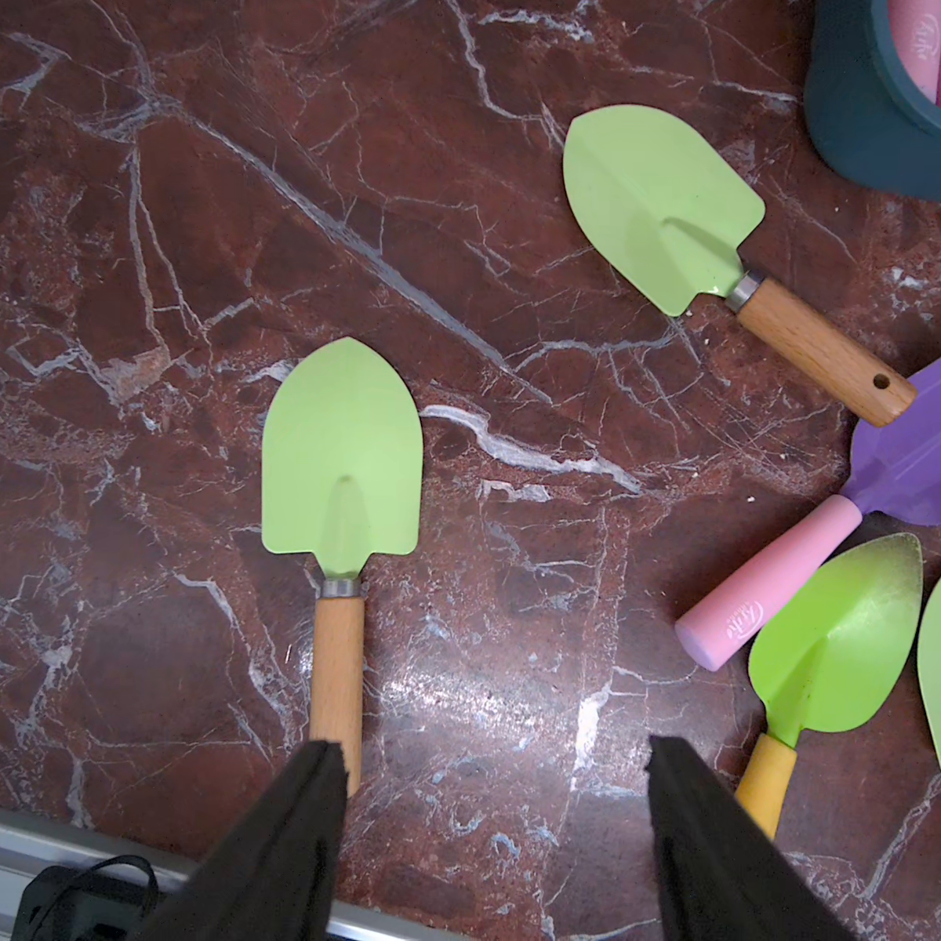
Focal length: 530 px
(1) With respect to the gripper, is the green shovel at x=343, y=463 located on the left or on the right?
Solution: Left.
(2) How far does the arm still need to advance before the fingertips are even with the green shovel at x=343, y=463? Round it.
Solution: Roughly 6 inches.
